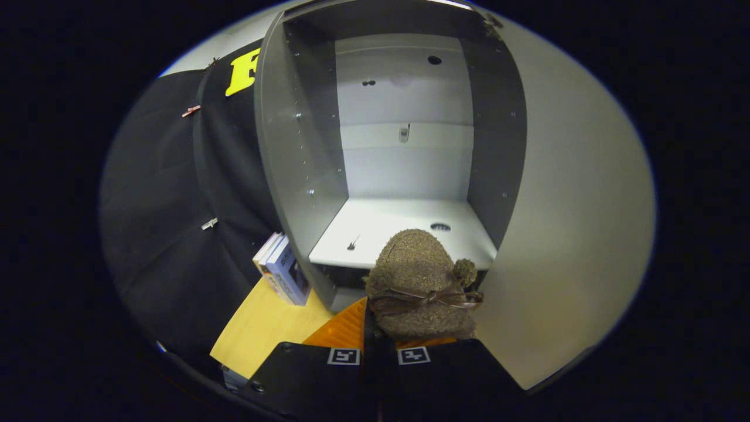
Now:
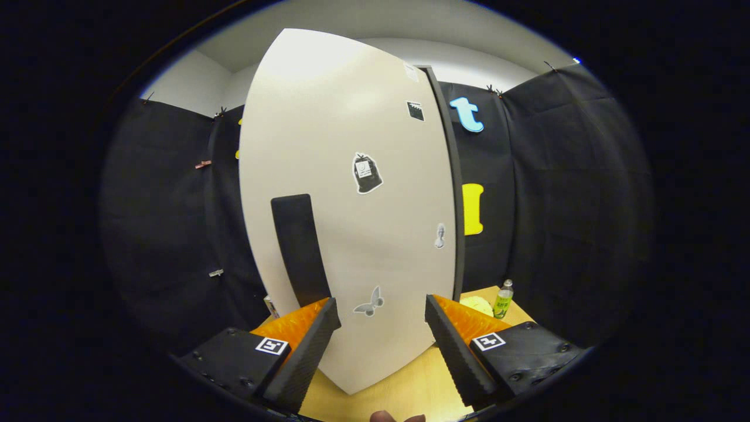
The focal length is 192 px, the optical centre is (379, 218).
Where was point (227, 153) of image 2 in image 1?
[217, 96]
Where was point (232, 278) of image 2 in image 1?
[227, 226]
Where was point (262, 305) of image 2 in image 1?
hidden
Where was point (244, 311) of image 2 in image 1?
[242, 260]
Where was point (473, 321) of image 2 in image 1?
moved
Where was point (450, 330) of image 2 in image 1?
on the gripper
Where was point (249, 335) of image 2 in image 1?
on the gripper
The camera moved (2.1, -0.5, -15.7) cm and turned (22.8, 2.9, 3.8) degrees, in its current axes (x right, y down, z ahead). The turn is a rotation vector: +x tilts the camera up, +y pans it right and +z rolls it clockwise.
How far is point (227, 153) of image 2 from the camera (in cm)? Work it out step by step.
In image 1: (217, 96)
Lens distortion: too large to triangulate
Depth ≈ 75.9 cm
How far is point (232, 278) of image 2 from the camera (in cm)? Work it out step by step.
In image 1: (227, 226)
Lens distortion: too large to triangulate
Depth ≈ 79.5 cm
